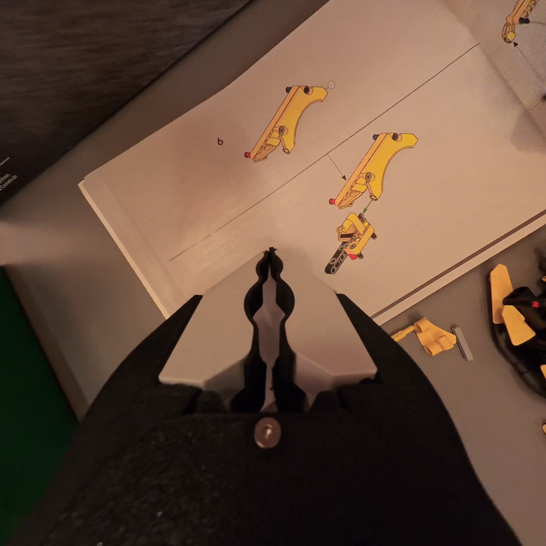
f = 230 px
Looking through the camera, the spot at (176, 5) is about 133 millimetres away.
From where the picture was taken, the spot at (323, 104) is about 153 millimetres away.
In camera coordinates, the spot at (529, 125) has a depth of 137 millimetres.
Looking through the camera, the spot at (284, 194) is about 155 millimetres away.
